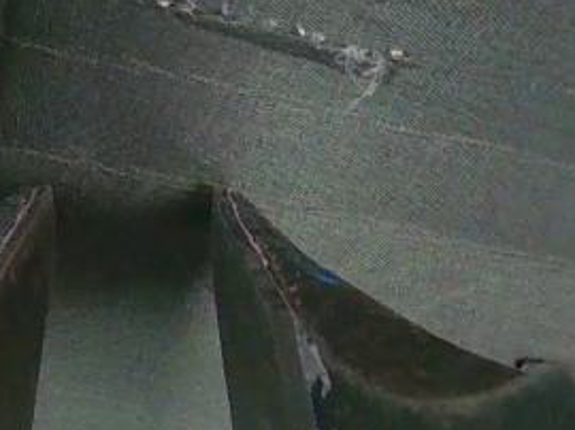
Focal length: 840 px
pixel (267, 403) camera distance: 9.5 cm
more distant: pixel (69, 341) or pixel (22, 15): Pixel (69, 341)
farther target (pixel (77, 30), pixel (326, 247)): Pixel (326, 247)
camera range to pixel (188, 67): 13.5 cm
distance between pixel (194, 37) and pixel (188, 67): 0.5 cm
